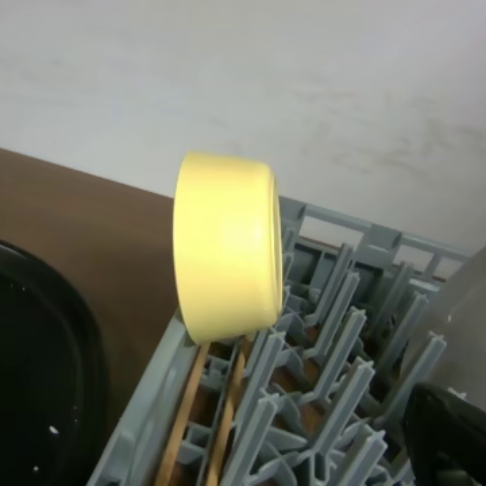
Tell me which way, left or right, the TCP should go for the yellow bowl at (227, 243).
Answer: right
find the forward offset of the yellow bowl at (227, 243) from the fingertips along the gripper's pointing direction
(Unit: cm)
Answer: approximately 11.1 cm
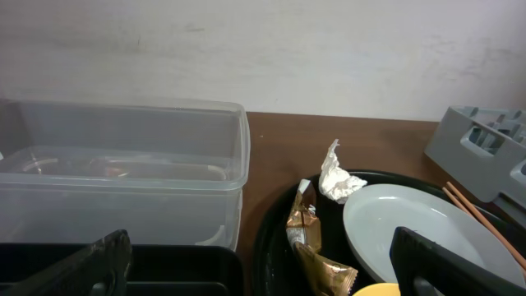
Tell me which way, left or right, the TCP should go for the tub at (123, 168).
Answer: left
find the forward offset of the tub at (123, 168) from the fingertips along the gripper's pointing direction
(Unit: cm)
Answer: approximately 26.7 cm
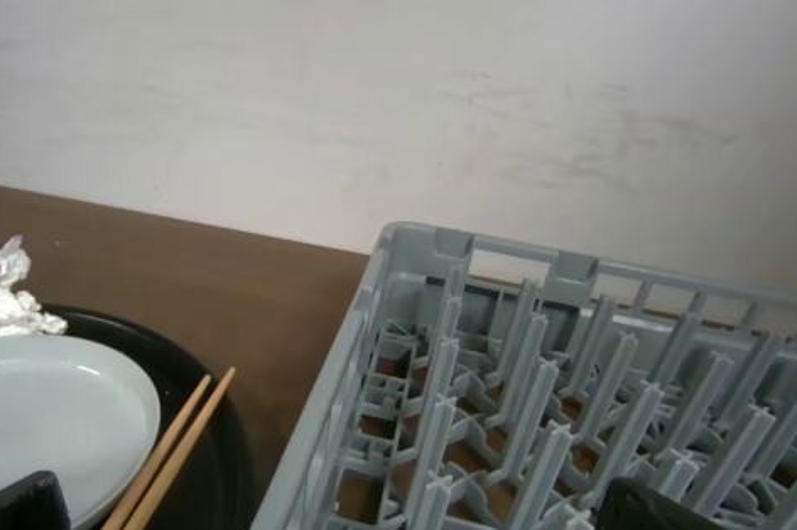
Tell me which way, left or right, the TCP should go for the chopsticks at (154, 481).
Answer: left
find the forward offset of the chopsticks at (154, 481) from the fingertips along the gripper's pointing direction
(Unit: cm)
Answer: approximately 15.0 cm
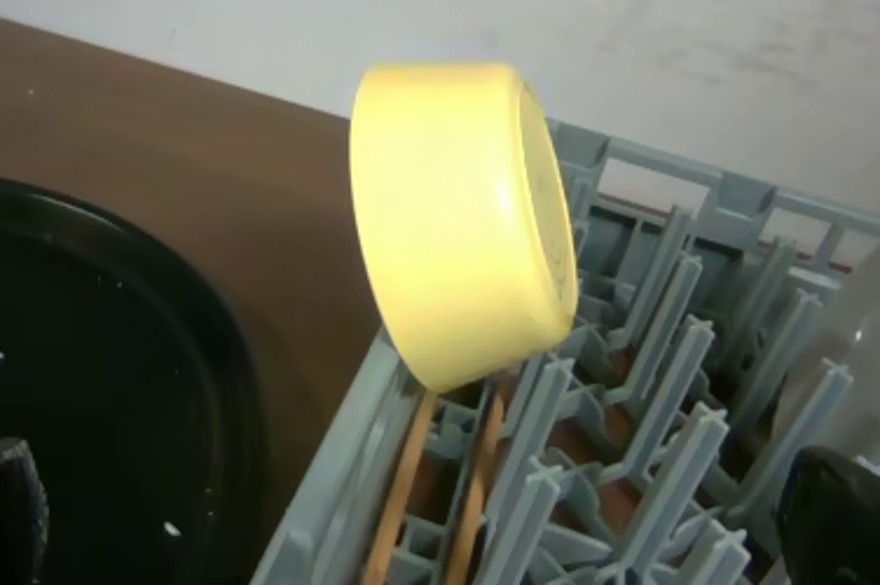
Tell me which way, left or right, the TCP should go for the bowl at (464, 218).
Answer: right
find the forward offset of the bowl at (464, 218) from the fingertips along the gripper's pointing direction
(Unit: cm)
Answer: approximately 10.9 cm
